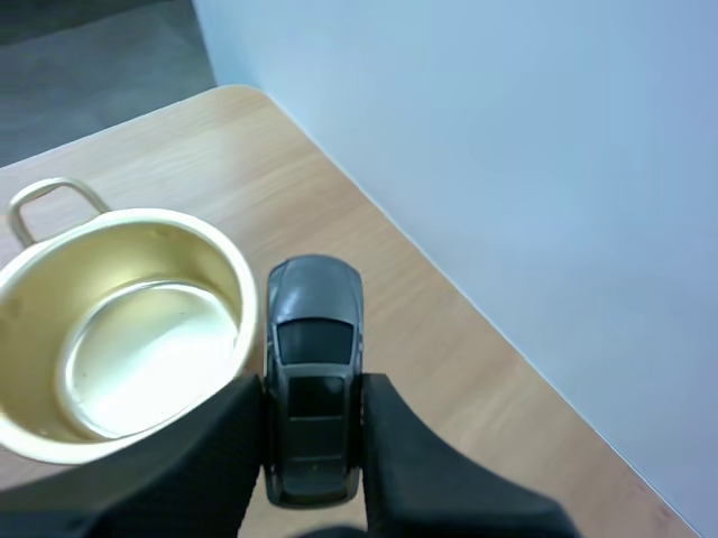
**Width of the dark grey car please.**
0.9 inches

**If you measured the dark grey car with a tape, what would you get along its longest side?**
2.6 inches

